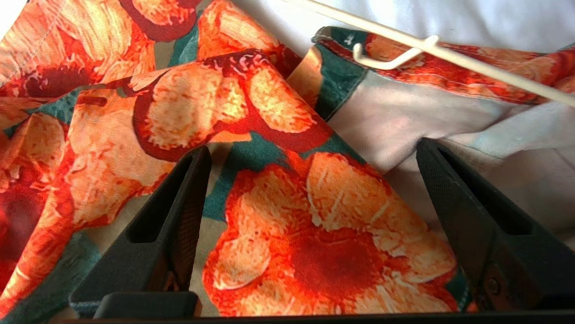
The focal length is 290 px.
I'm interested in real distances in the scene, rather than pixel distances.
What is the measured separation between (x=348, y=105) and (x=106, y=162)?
110mm

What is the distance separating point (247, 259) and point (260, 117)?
0.06m

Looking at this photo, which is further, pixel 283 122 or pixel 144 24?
pixel 144 24

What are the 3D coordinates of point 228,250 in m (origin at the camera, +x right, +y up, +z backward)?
(-0.025, -0.036, -0.127)

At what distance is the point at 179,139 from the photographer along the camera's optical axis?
0.13 metres

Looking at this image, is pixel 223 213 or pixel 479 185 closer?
pixel 479 185

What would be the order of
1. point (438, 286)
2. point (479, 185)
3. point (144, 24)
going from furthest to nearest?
point (144, 24)
point (438, 286)
point (479, 185)

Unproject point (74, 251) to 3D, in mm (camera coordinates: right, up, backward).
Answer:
(-91, -36, -124)

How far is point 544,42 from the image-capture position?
6.01 inches

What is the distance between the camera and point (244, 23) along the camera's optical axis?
0.499 feet

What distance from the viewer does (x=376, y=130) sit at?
135mm

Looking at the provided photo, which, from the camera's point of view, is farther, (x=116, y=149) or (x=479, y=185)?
(x=116, y=149)

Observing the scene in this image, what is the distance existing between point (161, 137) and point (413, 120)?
11.3 centimetres

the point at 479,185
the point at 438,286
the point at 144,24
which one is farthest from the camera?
the point at 144,24

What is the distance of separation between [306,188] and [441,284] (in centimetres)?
6.8

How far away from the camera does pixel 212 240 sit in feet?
0.42

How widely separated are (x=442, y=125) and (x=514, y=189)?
0.142 ft

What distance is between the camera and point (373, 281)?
0.394 feet

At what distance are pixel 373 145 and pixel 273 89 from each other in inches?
2.05

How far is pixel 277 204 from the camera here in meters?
0.12

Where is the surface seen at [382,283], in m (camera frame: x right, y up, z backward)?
(0.040, -0.048, -0.120)

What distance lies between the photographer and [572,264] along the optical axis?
6.6 cm

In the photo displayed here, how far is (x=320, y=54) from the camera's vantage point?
13.9 cm
